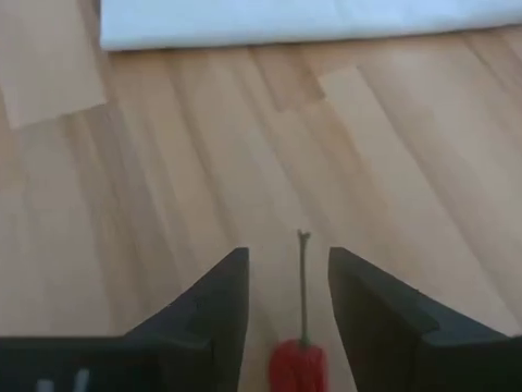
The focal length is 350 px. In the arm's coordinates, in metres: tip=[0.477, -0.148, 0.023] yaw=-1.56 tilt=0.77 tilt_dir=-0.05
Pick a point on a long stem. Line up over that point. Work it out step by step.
Long stem: pixel (303, 289)
Going straight down, the gripper lands at: (283, 275)
Offset right in the picture: about 0.008 m
Offset up in the picture: about -0.005 m
Picture right, in the arm's axes = (cos(yaw), sin(yaw)) = (cos(-1.56), sin(-1.56)) = (0.011, -1.000)
Picture up, in the arm's axes = (-sin(yaw), cos(yaw)) = (1.000, 0.011)
Move = offset right * picture right + offset up * picture up = 0.008 * (0.011, -1.000) + (-0.005) * (1.000, 0.011) = (-0.005, -0.008) m
New position = tip + move = (0.477, -0.148) + (-0.005, -0.008) = (0.472, -0.156) m
Distance to move = sqrt((-0.005)^2 + (-0.008)^2) = 0.009 m
Lined up to begin with (within 0.02 m)? 0.009 < 0.02, so yes
